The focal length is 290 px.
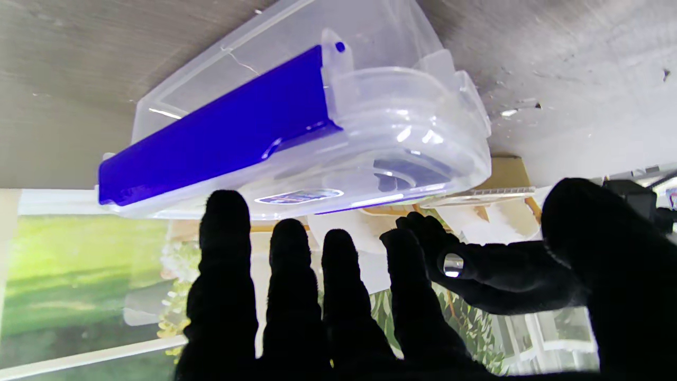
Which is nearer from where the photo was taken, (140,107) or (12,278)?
(140,107)

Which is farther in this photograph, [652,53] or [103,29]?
[652,53]

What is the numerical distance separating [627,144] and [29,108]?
0.69 meters

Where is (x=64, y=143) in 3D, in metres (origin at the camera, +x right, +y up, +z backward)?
(-0.226, 0.036, -0.229)

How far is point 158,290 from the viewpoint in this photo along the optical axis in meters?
0.41

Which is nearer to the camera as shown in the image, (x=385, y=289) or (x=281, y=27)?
(x=281, y=27)

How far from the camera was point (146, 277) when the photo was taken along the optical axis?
407mm

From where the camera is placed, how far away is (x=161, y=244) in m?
0.43

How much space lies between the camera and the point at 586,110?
0.28 m

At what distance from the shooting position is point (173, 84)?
163mm

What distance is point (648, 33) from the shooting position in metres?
0.17

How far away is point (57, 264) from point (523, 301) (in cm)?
53.9

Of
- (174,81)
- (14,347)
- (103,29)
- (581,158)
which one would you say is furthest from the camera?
(581,158)

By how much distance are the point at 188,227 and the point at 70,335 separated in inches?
7.29

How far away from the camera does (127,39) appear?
0.13m

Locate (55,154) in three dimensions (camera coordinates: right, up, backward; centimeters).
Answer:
(-25.4, 2.9, -25.0)

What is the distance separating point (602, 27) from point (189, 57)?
0.23m

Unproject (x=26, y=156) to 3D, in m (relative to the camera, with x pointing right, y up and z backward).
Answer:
(-0.280, 0.027, -0.248)

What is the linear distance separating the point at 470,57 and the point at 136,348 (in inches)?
19.74

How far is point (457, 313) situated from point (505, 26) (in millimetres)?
710

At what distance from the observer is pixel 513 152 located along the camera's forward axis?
0.42 m

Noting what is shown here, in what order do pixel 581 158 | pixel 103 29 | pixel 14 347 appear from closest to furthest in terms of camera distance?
pixel 103 29
pixel 14 347
pixel 581 158

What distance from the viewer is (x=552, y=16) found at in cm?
14.5
